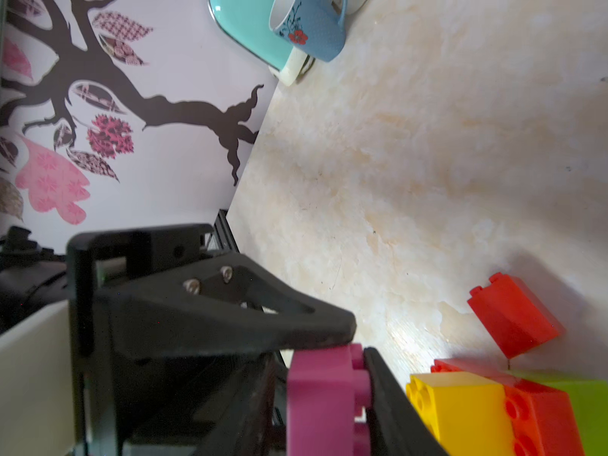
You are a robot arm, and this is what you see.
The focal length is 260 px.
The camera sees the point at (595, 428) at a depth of 12.1 cm.
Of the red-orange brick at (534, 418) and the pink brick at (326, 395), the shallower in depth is the pink brick.
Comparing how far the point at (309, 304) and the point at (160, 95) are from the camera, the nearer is the point at (309, 304).
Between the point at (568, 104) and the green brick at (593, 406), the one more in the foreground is the green brick at (593, 406).
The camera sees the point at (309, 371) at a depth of 7.8 cm.
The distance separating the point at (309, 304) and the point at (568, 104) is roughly 23.3 cm.
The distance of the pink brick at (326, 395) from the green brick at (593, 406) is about 15.2 cm.
